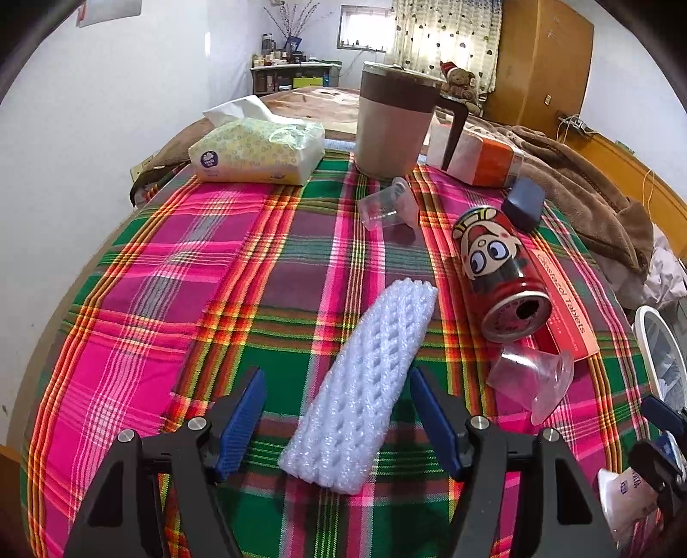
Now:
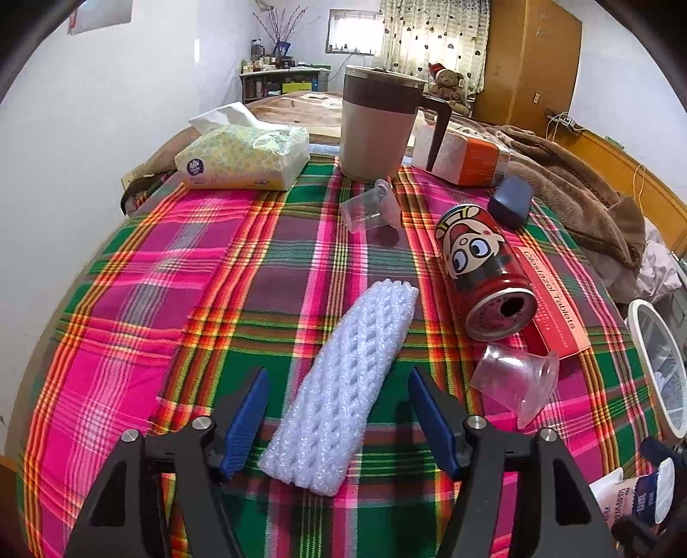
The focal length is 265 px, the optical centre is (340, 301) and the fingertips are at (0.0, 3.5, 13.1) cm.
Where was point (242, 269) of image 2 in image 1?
[258, 263]
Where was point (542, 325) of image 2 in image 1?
[554, 328]
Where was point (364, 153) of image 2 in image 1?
[380, 151]
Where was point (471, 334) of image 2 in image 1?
[486, 335]
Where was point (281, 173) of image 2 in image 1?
[297, 167]
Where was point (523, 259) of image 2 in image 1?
[537, 262]
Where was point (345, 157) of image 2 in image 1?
[360, 154]
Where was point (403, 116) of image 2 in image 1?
[420, 114]
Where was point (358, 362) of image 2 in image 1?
[381, 361]
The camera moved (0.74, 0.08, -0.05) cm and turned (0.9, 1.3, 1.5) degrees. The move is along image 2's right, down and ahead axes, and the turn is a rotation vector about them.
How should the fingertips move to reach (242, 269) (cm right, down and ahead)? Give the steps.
In image 1: (258, 263)
Lens distortion: small
Corrected for the turn = (258, 263) rotated by (-0.9, -1.3, -1.5) degrees = (251, 269)
Parallax in x = 251 − 242 = 9 px, too small to triangulate
Estimated depth ≈ 17.5 cm
Right of the camera ≈ -6.9 cm
Down from the camera ≈ -2.2 cm
Offset = (right, down, depth) − fingertips = (-6.9, -2.2, 17.5) − (0.0, 3.5, 13.1) = (-6.9, -5.7, 4.4) cm
Would closing now pinch that exact spot? no
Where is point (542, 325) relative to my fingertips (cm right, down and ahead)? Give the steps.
In image 1: (554, 328)
Lens distortion: too large to triangulate
Estimated depth ≈ 14.2 cm
Right of the camera ≈ 13.8 cm
Down from the camera ≈ 1.7 cm
Offset = (right, down, depth) − fingertips = (13.8, 1.7, 14.2) − (0.0, 3.5, 13.1) = (13.8, -1.8, 1.1) cm
Would closing now pinch that exact spot? no
